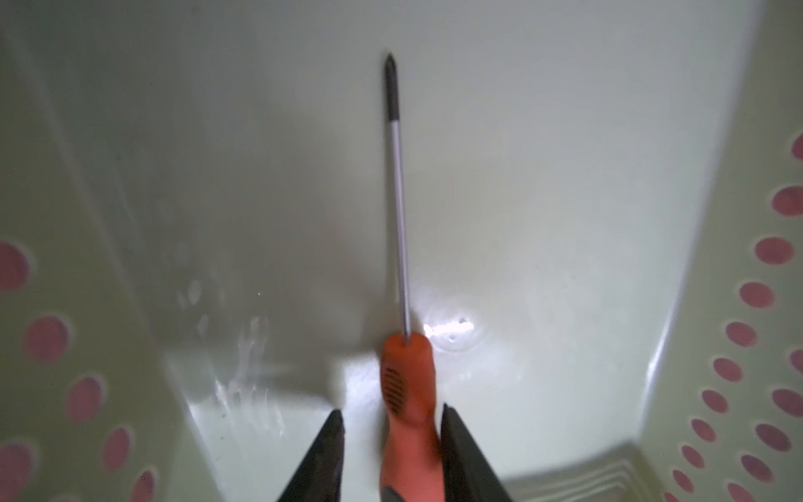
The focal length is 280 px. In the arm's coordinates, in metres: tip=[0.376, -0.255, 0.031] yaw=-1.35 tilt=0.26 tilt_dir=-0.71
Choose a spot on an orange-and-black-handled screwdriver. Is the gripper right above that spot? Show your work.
Orange-and-black-handled screwdriver: at (406, 391)
Spot straight below the gripper: (397, 413)
Error right in the picture: about 0.002 m
Error up in the picture: about 0.015 m
Picture right, in the arm's axes = (cos(yaw), sin(yaw)) = (cos(-1.35), sin(-1.35)) = (0.219, -0.976)
Picture up, in the arm's axes = (-sin(yaw), cos(yaw)) = (0.976, 0.219)
Move = error right * picture right + error up * picture up = 0.002 * (0.219, -0.976) + 0.015 * (0.976, 0.219) = (0.015, 0.001) m
Goal = tip + move = (0.376, -0.255) + (0.015, 0.001) = (0.391, -0.254) m
Length of the move = sqrt(0.015^2 + 0.001^2) = 0.015 m
Lined up (within 0.02 m)? 0.015 < 0.02, so yes
